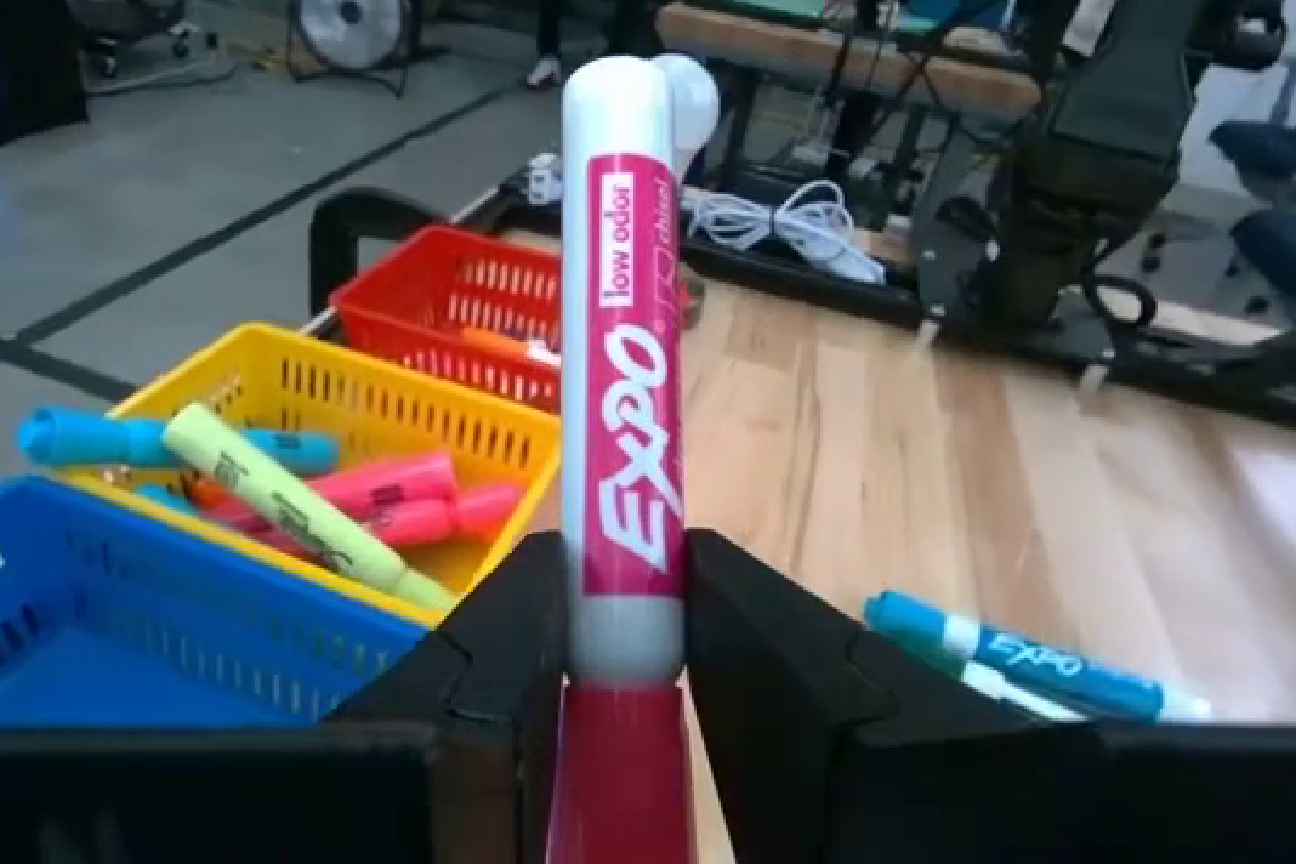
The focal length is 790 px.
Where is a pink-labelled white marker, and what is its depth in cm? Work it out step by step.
Location: (624, 508)
Edge pixels: (561, 372), (678, 372)
Apparent size = 678 − 561 = 117 px
Physical size ≈ 1.6 cm
Depth = focal length × physical size ÷ apparent size = 790 × 1.6 ÷ 117 = 10.8 cm
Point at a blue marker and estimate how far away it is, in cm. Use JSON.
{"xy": [1044, 668], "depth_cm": 29.1}
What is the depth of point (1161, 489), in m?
0.42
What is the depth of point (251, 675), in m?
0.25
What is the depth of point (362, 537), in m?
0.27
